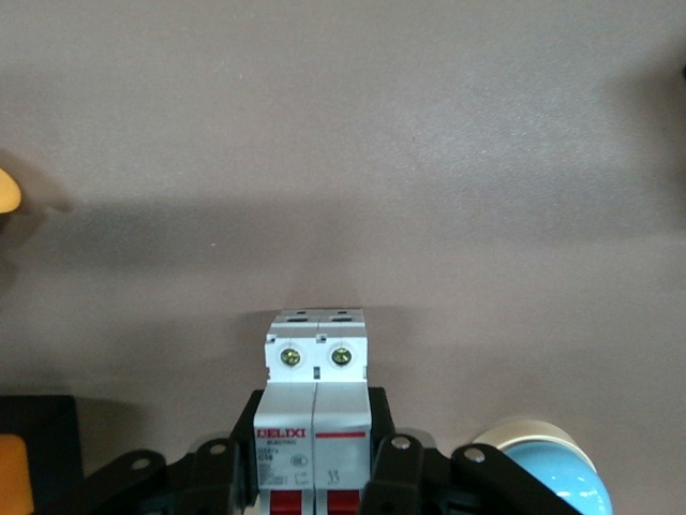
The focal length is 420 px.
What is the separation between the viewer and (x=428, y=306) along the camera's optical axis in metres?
0.19

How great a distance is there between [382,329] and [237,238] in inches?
3.03

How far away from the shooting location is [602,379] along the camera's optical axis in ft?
0.65

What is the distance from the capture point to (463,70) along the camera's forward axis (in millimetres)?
171

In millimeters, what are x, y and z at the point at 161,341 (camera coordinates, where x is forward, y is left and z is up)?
(191, 85, -38)

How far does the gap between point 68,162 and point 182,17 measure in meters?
0.08

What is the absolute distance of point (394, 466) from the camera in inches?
4.15

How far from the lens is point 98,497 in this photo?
0.310 feet

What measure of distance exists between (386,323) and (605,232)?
0.11 m

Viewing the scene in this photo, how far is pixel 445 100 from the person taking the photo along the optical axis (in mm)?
173

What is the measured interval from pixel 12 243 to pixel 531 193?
0.754 ft

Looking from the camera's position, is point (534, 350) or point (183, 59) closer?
point (183, 59)

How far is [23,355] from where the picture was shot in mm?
192

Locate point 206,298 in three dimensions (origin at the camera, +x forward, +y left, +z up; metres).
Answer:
(0.187, 0.063, -0.018)

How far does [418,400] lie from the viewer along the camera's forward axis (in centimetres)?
19.7

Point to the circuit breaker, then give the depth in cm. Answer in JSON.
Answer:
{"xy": [315, 365], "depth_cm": 15.1}

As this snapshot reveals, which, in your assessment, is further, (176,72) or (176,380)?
(176,380)
